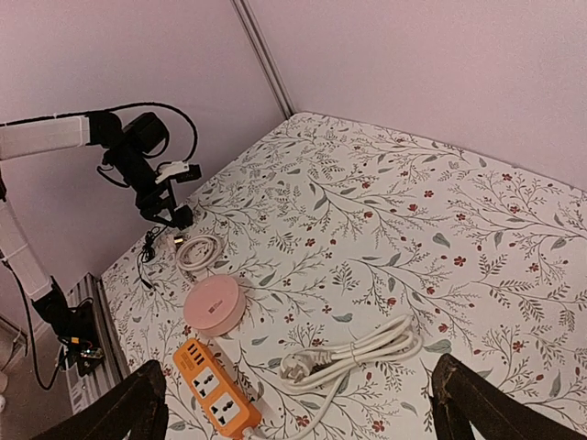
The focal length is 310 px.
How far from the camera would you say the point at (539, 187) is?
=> I'd estimate 40.0 cm.
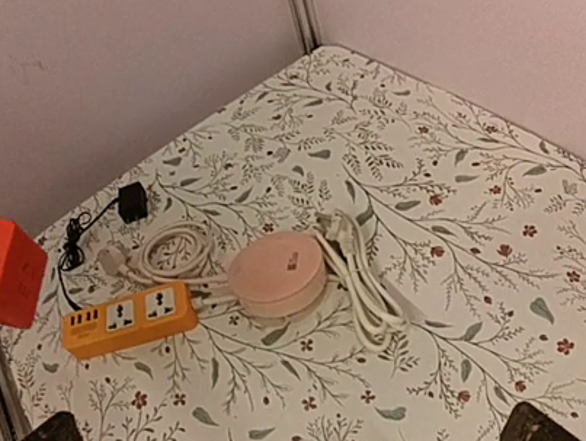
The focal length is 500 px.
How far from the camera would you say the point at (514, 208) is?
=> I'd estimate 52.9 cm.
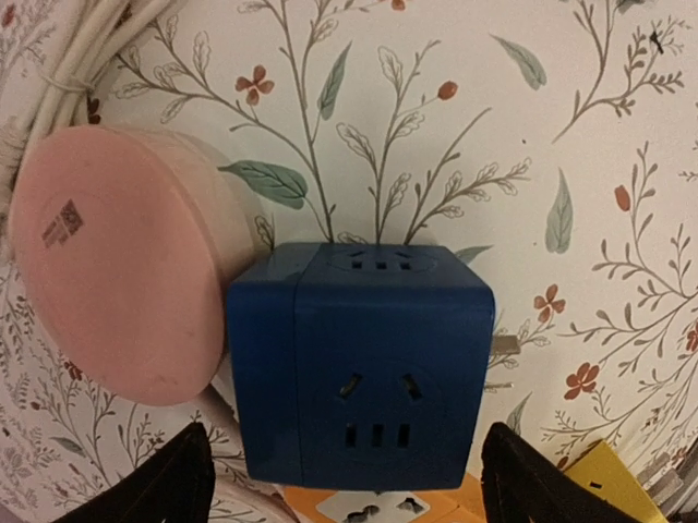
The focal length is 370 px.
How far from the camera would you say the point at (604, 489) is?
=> I'd estimate 12.0 cm.
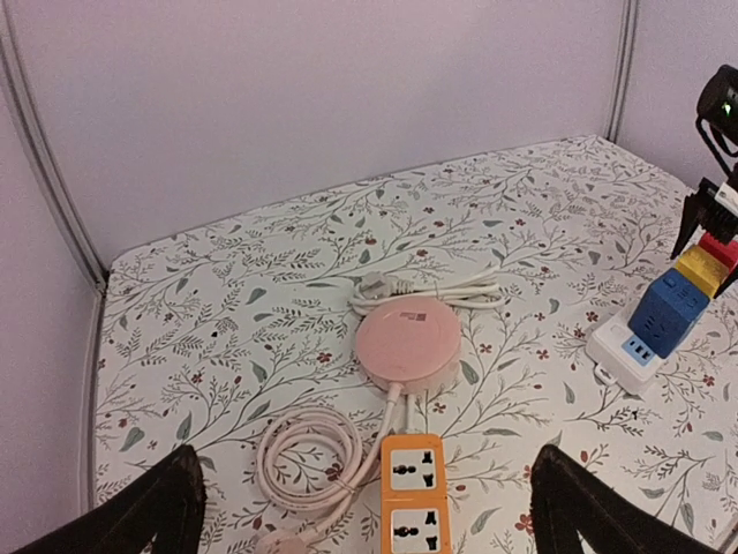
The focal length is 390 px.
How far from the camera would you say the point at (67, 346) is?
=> I'd estimate 40.9 cm.
